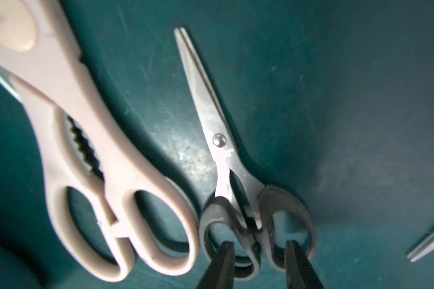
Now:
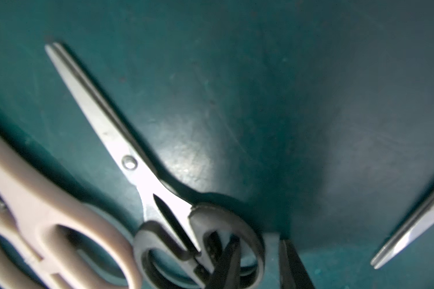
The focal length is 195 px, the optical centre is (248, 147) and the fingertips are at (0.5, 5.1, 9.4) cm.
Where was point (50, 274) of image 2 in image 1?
[117, 237]
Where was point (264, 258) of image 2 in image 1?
[314, 241]
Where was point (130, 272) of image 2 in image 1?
[194, 243]
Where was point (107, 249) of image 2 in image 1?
[180, 219]
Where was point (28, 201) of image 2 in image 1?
[123, 166]
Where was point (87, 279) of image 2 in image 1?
[149, 246]
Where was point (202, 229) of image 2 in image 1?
[269, 207]
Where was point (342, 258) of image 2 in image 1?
[382, 249]
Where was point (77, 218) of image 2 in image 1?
[160, 187]
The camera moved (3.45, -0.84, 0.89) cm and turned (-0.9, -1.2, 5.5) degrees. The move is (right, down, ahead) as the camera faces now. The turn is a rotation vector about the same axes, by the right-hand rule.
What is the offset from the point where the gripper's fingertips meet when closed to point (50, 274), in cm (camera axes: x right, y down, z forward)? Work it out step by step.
Same point in image 1: (117, 237)
Lens distortion: small
Without the rotation = (117, 237) rotated by (0.9, 1.2, -5.5) degrees = (133, 244)
Disparity in x = 133 - 50 = 83 px
Pixels from centre = 133 - 248 = -115 px
Depth = (focal length × move right - pixels from centre × move ahead) / disparity = (195 × 3.45 - (-115) × 0.89) / 83 = (672.75 - (-102.35)) / 83 = 775.1 / 83 = 9.3 cm
Right of the camera ≈ -9.5 cm
Down from the camera ≈ 5.7 cm
Offset = (right, down, depth) - fingertips = (-9.5, 5.7, 9.3) - (0.5, 5.1, 9.4) = (-10.0, 0.6, -0.1) cm
Between the fingers? no
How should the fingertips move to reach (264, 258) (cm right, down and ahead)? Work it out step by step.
Same point in image 1: (314, 241)
Lens distortion: small
Without the rotation = (314, 241) rotated by (0.9, 1.2, -5.5) degrees = (327, 231)
Disparity in x = 327 - 264 = 63 px
Pixels from centre = 327 - 248 = 79 px
Depth = (focal length × move right - pixels from centre × move ahead) / disparity = (195 × 3.45 - 79 × 0.89) / 63 = (672.75 - 70.31) / 63 = 602.44 / 63 = 9.6 cm
Right of the camera ≈ 0.8 cm
Down from the camera ≈ 5.1 cm
Offset = (right, down, depth) - fingertips = (0.8, 5.1, 9.6) - (0.5, 5.1, 9.4) = (0.3, 0.0, 0.2) cm
Between the fingers? yes
